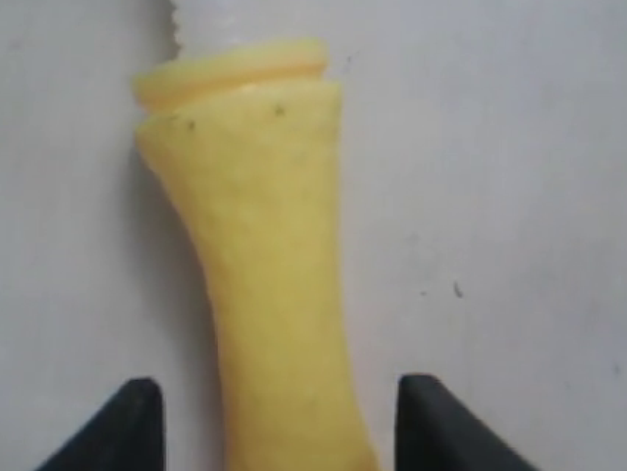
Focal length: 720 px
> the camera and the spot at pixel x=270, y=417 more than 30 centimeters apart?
No.
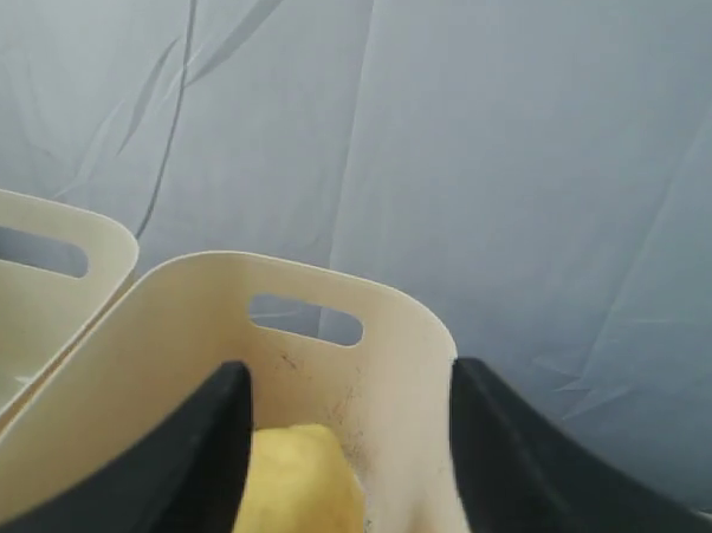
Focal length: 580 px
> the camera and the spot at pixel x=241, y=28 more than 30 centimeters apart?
Yes.
